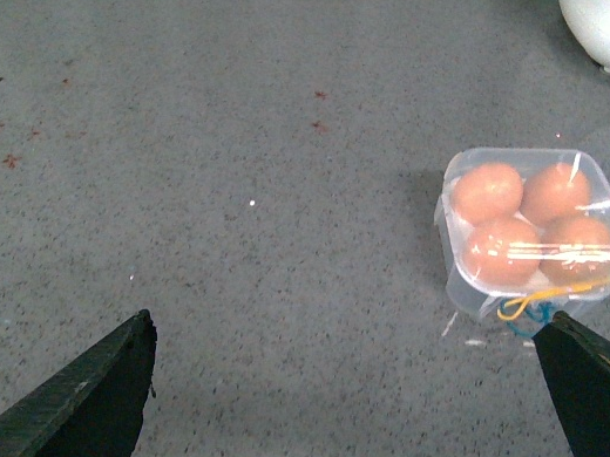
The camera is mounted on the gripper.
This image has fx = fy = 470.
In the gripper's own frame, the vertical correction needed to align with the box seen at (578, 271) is 80 mm down.
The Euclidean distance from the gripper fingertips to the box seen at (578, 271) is 216 mm.
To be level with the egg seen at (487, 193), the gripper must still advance 183 mm.
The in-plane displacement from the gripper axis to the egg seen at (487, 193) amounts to 105 mm right and 55 mm down.
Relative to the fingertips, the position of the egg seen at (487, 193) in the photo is higher.
